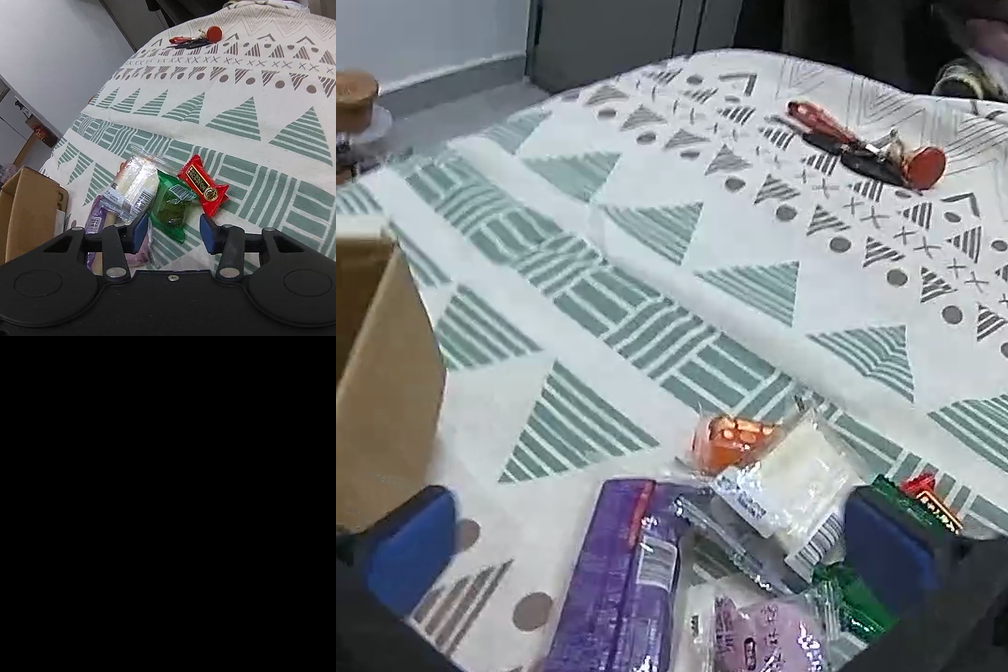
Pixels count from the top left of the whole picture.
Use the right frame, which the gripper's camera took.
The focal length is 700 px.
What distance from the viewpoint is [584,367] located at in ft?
1.165

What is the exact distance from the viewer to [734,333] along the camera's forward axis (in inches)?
15.21

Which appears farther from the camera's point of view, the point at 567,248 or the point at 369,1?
the point at 369,1

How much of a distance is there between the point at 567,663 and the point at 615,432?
0.422 ft

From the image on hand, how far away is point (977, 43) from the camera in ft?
2.472

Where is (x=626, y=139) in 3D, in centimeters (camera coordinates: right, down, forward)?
(-3.5, -15.5, 53.1)

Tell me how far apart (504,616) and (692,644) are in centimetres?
7.3

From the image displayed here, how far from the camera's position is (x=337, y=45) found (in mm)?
1211

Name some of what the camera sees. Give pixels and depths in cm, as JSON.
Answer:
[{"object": "white packet", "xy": [795, 474], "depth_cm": 28.1}, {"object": "purple bar", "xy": [617, 572], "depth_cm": 24.6}, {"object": "open cardboard box", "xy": [370, 380], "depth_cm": 21.1}, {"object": "bedspread", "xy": [754, 287], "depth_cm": 42.3}]

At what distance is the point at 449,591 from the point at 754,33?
0.818 meters

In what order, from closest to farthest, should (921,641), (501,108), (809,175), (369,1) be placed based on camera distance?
(921,641)
(809,175)
(369,1)
(501,108)

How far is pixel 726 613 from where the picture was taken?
0.796ft

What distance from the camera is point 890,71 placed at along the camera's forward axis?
66.3 cm

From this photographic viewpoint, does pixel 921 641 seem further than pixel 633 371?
No

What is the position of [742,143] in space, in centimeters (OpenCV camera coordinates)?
(5.7, -15.6, 55.1)

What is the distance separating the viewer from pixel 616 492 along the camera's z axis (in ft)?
0.917

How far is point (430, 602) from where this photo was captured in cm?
24.6

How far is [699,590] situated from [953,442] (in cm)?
16.3
